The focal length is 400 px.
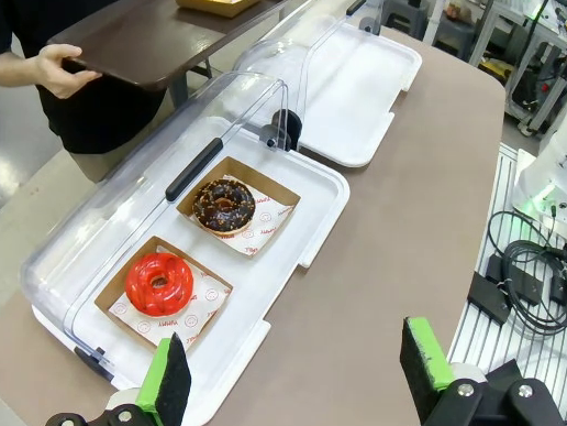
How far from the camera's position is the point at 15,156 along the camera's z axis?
5.143 ft

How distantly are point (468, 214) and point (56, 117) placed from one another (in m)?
0.819

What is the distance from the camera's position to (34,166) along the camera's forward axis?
60.89 inches

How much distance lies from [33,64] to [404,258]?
66.4 cm

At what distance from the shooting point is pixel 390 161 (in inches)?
28.16

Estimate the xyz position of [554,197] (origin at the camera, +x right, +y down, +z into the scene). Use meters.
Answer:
(0.676, -0.040, 0.833)

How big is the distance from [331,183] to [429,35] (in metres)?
1.992

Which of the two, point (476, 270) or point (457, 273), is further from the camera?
point (476, 270)

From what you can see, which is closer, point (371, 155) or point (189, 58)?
point (189, 58)

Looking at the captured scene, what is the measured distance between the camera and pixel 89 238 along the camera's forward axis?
0.536m

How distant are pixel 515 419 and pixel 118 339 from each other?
1.596 feet

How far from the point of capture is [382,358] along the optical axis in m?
0.517

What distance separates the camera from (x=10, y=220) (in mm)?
1387

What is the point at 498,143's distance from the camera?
0.792m

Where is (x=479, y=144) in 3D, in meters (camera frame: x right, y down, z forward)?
(0.422, -0.146, 0.779)

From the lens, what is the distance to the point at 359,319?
54.5 cm

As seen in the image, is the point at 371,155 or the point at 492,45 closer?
the point at 371,155
